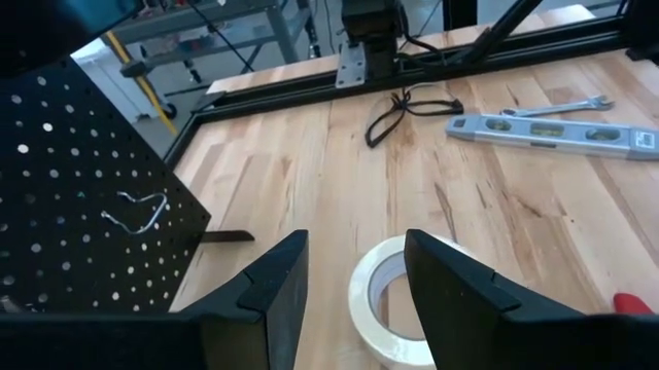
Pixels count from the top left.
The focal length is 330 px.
Before approaching the roll, how far must I move horizontally and vertically to be lined up?
a) left: 4 cm, then down: 14 cm b) right: 4 cm, then up: 14 cm c) left: 4 cm, then up: 14 cm d) right: 4 cm, then down: 14 cm
Answer: d)
For alignment with the peg board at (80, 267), how should the TCP move sideways and vertically in the tool frame?
a) right: 21 cm, then up: 9 cm b) right: 21 cm, then down: 9 cm c) left: 21 cm, then up: 9 cm d) left: 21 cm, then down: 9 cm
Answer: d)
Report the distance the peg board lies ahead of the fingertips along the gripper's heading.
a) 13 cm b) 51 cm c) 25 cm d) 6 cm
Answer: a)
How far must you still advance to be level with the roll?
a) 9 cm b) 14 cm c) 23 cm d) 36 cm
Answer: a)
